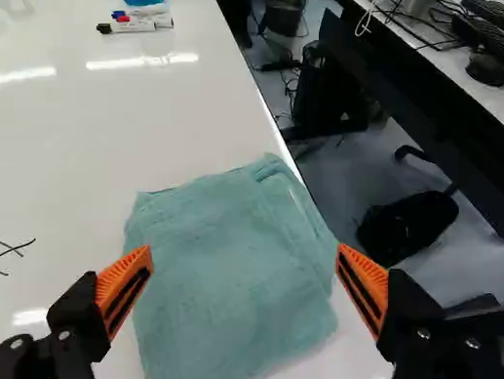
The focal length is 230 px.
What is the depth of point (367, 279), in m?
0.135
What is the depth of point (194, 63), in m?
0.438
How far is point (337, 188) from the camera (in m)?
1.257
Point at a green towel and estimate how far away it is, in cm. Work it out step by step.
Pixel: (233, 304)
Edges: (200, 178), (260, 373)
Size in the image = √((260 − 200)² + (373 − 178)²) = 204 px
Physical size ≈ 16.9 cm
Distance from the camera = focal length × physical size ÷ size in the image = 230 × 16.9 ÷ 204 = 19.1 cm
